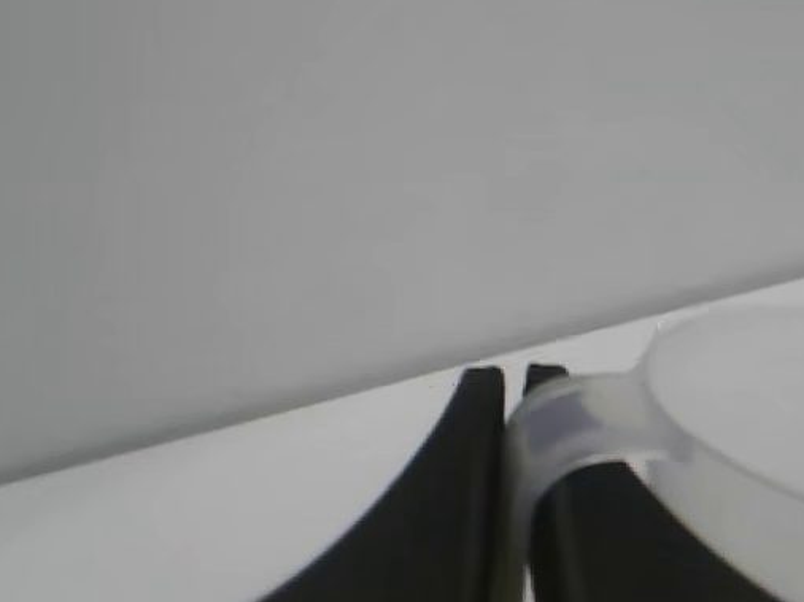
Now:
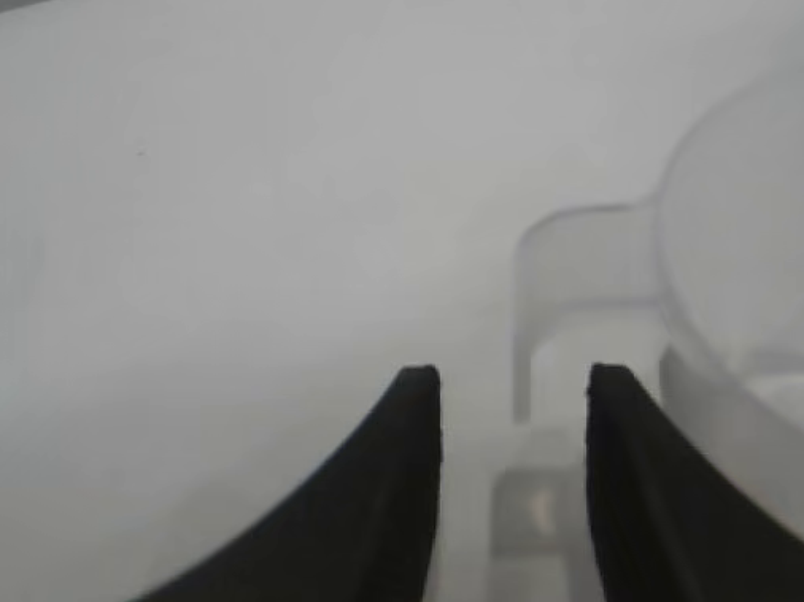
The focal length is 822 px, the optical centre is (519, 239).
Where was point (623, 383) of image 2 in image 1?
on the gripper
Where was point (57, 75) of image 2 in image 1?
[215, 543]
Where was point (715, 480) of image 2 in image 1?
on the gripper
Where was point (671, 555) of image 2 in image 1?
on the gripper
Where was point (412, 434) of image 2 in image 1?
on the gripper
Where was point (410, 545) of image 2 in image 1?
on the gripper
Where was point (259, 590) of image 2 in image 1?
on the gripper
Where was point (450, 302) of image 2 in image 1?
out of view
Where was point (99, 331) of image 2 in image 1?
out of view
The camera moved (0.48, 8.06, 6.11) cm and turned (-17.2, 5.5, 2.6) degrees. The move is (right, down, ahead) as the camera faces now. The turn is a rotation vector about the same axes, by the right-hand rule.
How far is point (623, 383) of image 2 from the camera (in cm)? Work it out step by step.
Same point in image 1: it moves with the camera, so can't triangulate
Depth ~ 11.3 cm
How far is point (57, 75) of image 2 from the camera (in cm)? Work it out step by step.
Same point in image 1: (215, 543)
Lens distortion: small
Corrected for the turn = (215, 543) rotated by (17.2, -5.5, -2.6) degrees = (153, 304)
Disparity in y = 304 - 75 = 229 px
Pixels from centre = 304 - 239 = 65 px
Depth = (focal length * move down - pixels from centre * move ahead) / disparity = (822 * 8.06 - 65 * 6.11) / 229 = (6625.32 - 397.15) / 229 = 6228.17 / 229 = 27.2 cm
